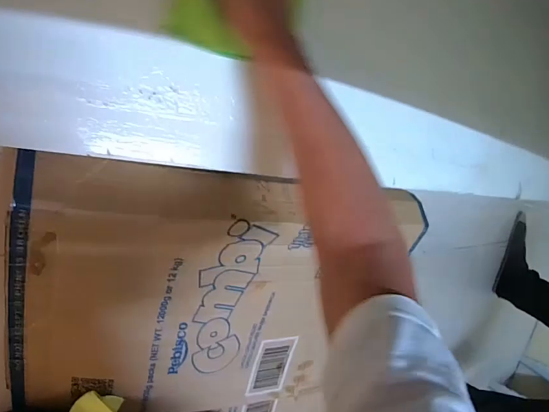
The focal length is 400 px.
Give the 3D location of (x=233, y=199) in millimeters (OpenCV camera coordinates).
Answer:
(-50, -8, 487)

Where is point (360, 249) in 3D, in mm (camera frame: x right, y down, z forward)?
(68, 35, 310)

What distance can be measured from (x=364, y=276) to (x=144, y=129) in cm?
23.1

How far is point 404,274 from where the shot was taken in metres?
0.302

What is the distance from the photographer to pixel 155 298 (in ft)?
1.596

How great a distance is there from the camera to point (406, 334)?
254 mm

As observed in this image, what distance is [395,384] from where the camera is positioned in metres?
0.215

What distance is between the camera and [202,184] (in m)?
0.460

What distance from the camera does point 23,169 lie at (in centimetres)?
33.5

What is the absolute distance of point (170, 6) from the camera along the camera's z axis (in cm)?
32.2

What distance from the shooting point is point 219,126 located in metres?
0.388

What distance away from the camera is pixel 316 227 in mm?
349

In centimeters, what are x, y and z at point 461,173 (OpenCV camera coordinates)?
(34.6, -4.7, 67.1)
